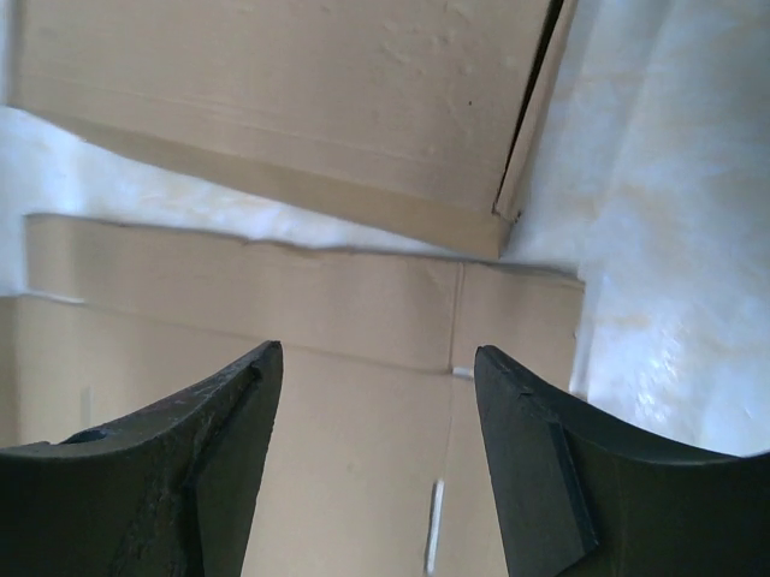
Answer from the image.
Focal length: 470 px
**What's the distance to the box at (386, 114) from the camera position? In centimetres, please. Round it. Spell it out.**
eighteen centimetres

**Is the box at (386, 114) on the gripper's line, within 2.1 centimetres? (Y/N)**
N

